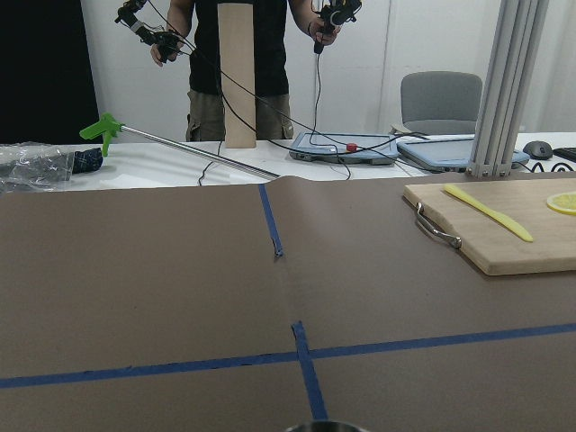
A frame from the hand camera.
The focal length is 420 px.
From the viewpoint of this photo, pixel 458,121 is 88.6 in away.
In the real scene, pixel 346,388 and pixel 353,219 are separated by 11.6 in, point to point.
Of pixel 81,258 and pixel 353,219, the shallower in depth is pixel 81,258.
